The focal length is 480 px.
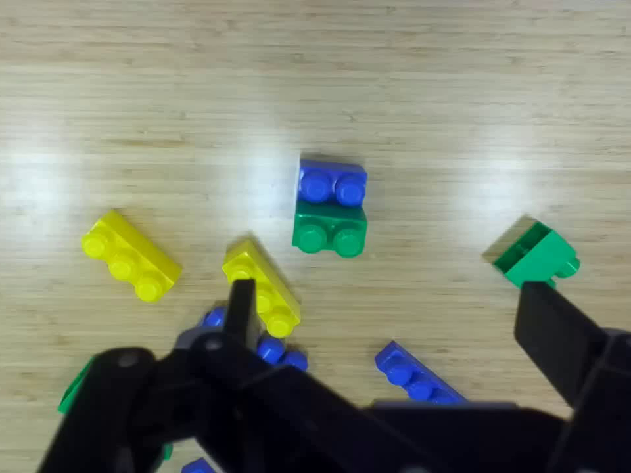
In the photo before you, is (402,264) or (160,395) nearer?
(160,395)

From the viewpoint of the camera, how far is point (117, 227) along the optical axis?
1.526ft

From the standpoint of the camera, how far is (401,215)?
50.1 cm

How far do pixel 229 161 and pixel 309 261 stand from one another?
0.133 m

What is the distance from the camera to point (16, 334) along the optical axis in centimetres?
52.6

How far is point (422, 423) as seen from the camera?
0.092 m

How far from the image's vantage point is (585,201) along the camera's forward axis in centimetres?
50.8

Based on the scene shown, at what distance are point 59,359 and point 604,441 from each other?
0.579 metres

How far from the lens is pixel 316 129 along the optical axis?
1.535 feet

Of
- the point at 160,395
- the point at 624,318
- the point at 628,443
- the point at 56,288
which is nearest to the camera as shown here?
the point at 628,443

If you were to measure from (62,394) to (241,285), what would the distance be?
515mm

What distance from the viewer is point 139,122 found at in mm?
457

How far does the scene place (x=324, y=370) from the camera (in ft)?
1.832

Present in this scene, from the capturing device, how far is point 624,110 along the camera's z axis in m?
0.480

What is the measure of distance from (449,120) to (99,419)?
1.460 feet

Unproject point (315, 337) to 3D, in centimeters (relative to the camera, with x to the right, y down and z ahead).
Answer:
(0.0, 11.4, 54.3)

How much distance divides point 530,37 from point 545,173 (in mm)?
132

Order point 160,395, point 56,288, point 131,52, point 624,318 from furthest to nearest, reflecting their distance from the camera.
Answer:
1. point 624,318
2. point 56,288
3. point 131,52
4. point 160,395

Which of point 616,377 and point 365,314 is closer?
point 616,377

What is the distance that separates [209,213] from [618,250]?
1.432ft

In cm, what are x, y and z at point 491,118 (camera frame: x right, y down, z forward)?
(17.0, -11.4, 47.4)

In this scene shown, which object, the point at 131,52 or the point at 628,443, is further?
the point at 131,52

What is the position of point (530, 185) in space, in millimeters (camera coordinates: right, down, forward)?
(218, -52, 499)
